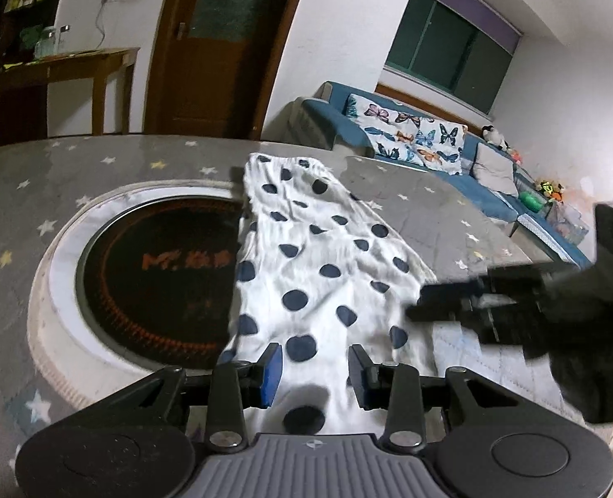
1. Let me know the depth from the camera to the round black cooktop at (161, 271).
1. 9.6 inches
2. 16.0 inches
1. 9.6 inches
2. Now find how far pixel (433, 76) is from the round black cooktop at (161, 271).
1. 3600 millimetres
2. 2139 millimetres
1. 3600 millimetres
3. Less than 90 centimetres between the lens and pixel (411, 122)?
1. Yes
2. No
2. No
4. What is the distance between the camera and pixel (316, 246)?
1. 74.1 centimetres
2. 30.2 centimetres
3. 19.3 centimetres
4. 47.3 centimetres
2. 30.2 centimetres
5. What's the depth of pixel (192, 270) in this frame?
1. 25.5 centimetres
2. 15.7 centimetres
1. 25.5 centimetres
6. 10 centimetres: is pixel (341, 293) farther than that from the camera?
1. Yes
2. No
1. Yes
